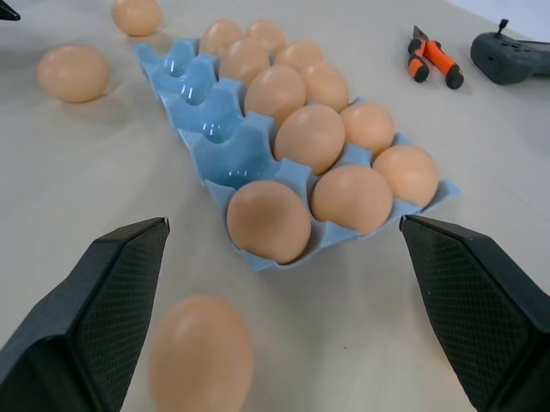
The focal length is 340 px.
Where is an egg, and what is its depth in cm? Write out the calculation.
Pixel: (268, 216)
Opposite edges: (229, 203), (309, 235)
Span in pixels = √((309 − 229)² + (235 − 203)²) = 86 px
Physical span ≈ 4.4 cm
Depth = focal length × physical span ÷ span in pixels = 340 × 4.4 ÷ 86 = 17.4 cm
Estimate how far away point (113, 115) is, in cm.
27.6
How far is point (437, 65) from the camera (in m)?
0.390
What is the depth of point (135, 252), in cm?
7.7
